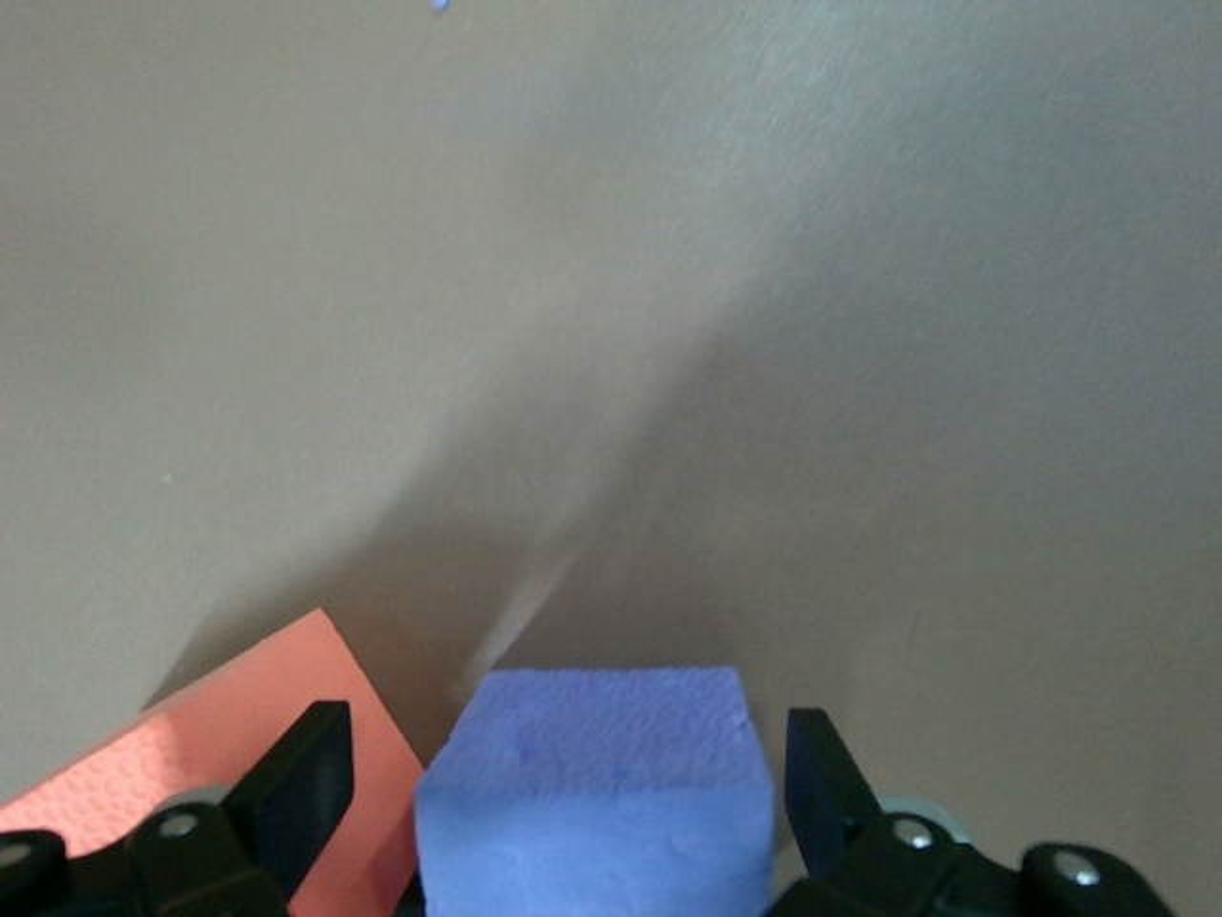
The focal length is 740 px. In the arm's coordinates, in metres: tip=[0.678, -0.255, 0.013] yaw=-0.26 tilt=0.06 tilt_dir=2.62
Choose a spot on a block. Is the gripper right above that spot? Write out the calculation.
Block: at (592, 793)
Where the gripper would land: (570, 746)
Offset right in the picture ≈ 0.009 m
Offset up in the picture ≈ 0.011 m (measured parallel to the ground, though from here the point appears below the landing spot)
Picture right, in the arm's axes = (cos(yaw), sin(yaw)) = (cos(-0.26), sin(-0.26)) = (0.966, -0.257)
Picture up, in the arm's axes = (-sin(yaw), cos(yaw)) = (0.257, 0.966)
Move = offset right × picture right + offset up × picture up = 0.009 × (0.966, -0.257) + 0.011 × (0.257, 0.966) = (0.012, 0.008) m
Goal = tip + move = (0.678, -0.255) + (0.012, 0.008) = (0.690, -0.247) m
Distance to move = √(0.012² + 0.008²) = 0.014 m
Lined up (within 0.02 m)? 0.014 < 0.02, so yes
